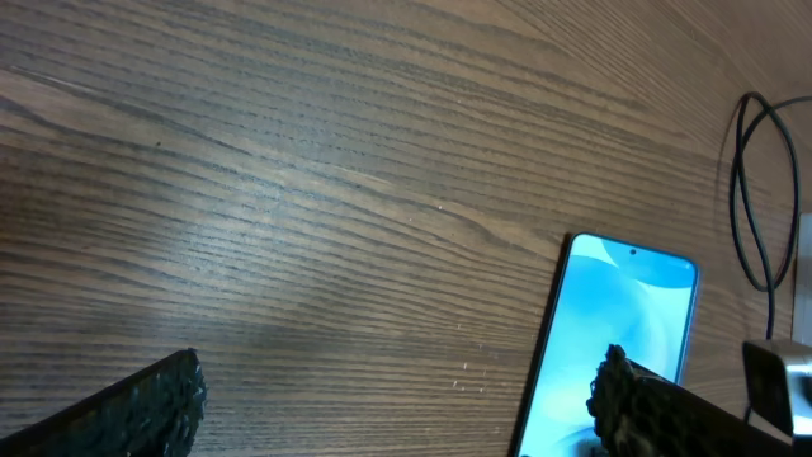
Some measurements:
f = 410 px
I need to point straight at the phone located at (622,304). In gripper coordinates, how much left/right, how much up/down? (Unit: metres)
It's 0.150 m to the right and 0.099 m down in the gripper's frame.

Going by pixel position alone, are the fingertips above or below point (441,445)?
The fingertips appear above point (441,445) in the photo.

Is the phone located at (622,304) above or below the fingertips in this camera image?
In the camera image, the phone located at (622,304) is above the fingertips.

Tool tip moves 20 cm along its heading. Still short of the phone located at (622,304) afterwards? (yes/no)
no

